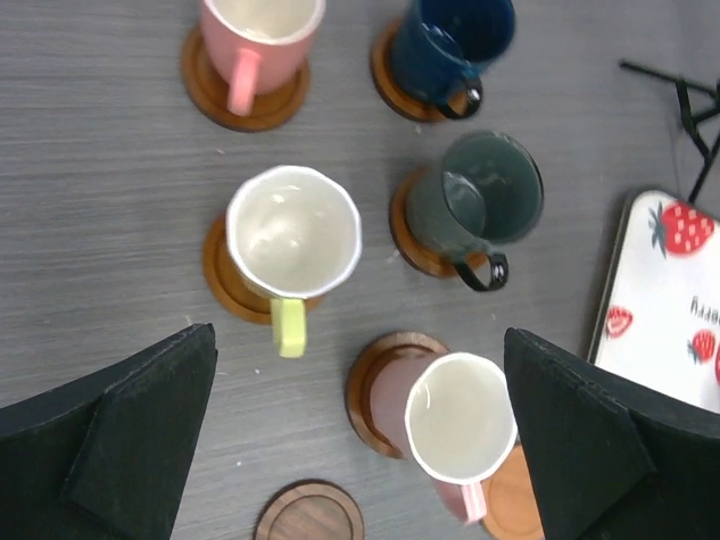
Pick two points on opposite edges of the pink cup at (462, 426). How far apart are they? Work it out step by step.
Actual size ≈ 9.7 cm
Edge pixels: (402, 359), (498, 466)
Size in the image = √((498 − 402)² + (466 − 359)²) = 144 px
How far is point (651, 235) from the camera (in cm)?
53.7
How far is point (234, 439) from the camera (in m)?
0.392
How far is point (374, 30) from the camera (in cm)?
47.3
